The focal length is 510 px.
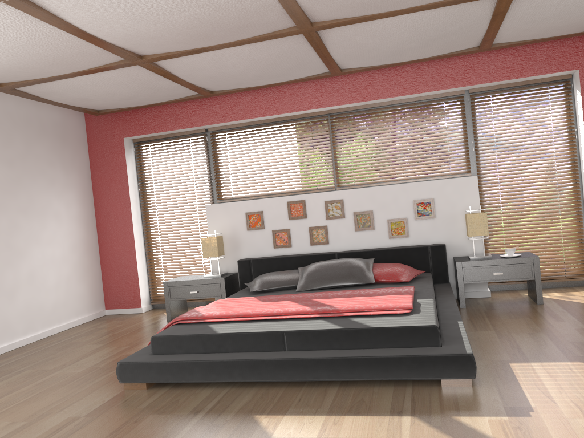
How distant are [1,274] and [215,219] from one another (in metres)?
2.14

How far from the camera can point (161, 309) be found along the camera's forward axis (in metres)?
6.13

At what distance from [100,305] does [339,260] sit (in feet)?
10.4

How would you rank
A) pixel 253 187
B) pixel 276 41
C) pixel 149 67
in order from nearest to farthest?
pixel 276 41
pixel 149 67
pixel 253 187

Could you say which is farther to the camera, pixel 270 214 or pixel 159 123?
pixel 159 123

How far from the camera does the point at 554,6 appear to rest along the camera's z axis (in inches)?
146

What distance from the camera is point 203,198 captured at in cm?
598

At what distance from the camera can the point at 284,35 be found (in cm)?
380

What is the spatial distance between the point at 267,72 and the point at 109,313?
354 cm

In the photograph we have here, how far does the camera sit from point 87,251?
235 inches

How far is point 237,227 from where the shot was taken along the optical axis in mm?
5604

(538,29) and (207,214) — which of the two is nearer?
(538,29)

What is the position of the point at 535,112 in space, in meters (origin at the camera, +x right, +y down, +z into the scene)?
(2.46, -1.08, 5.12)

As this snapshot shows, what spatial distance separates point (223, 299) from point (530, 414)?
2628mm

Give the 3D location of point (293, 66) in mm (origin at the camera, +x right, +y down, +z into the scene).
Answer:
(18, -1382, 4581)

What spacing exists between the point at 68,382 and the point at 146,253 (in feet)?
9.09

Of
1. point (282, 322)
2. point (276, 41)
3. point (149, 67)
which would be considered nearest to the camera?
point (282, 322)

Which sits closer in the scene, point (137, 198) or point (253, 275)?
point (253, 275)

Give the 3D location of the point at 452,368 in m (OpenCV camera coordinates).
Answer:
(0.86, 0.80, 2.72)

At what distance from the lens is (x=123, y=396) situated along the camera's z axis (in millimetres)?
3148

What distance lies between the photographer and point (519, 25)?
410cm

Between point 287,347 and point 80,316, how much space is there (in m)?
3.55

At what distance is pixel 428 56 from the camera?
4796 millimetres
